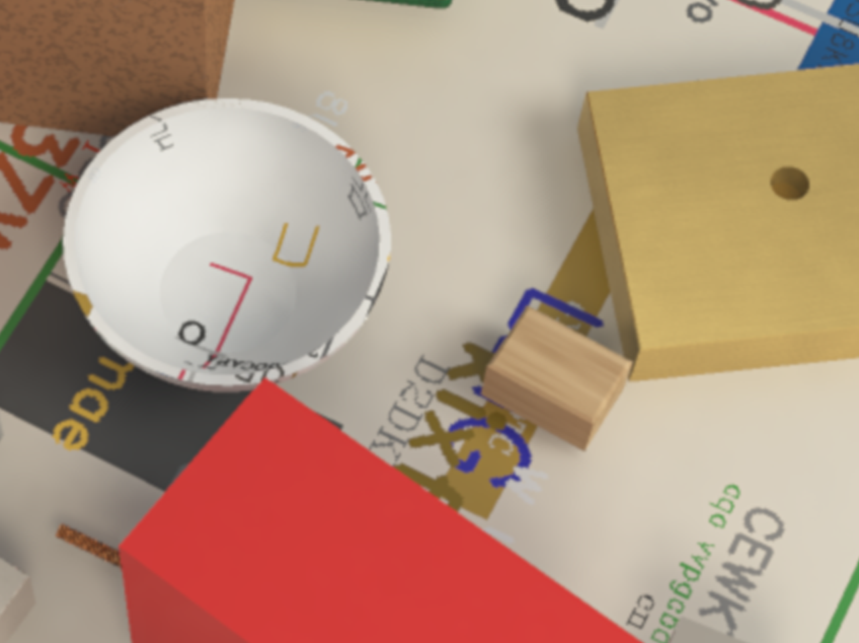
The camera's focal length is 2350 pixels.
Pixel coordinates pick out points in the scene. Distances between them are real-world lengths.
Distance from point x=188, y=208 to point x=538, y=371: 13 cm
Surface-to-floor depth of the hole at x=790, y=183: 1 cm
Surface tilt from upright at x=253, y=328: 90 degrees
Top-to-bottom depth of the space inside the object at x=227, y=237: 4 cm
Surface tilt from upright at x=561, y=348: 90 degrees
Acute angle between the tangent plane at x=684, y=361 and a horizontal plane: 90 degrees
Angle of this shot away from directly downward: 27 degrees
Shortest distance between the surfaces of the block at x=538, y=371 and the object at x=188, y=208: 4 cm
